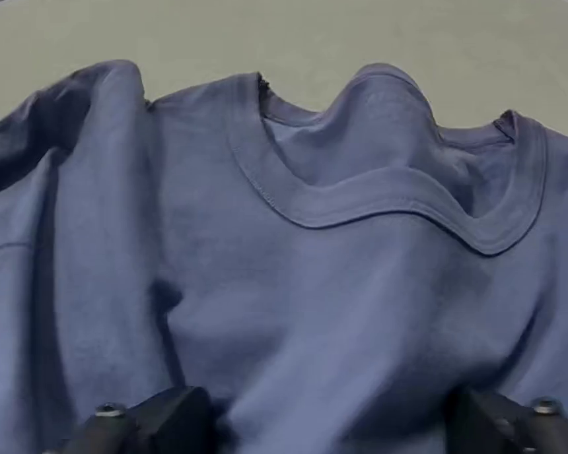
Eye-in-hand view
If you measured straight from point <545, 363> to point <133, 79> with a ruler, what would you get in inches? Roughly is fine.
10 inches
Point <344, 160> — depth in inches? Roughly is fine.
7 inches
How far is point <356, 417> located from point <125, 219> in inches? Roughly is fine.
5 inches
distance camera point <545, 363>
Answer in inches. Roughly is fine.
5 inches
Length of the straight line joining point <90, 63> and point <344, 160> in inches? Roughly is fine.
9 inches
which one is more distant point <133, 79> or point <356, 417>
point <133, 79>
